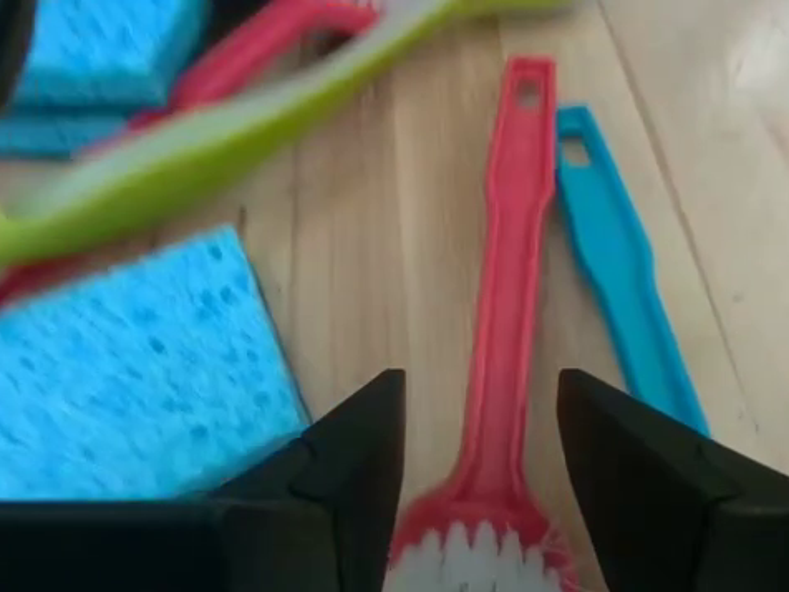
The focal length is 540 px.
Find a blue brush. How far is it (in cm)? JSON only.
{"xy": [617, 272], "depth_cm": 15.3}
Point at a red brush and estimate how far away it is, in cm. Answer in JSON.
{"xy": [503, 284], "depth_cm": 14.5}
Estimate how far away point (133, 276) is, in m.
0.139
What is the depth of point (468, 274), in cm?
15.8
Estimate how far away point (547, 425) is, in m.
0.136
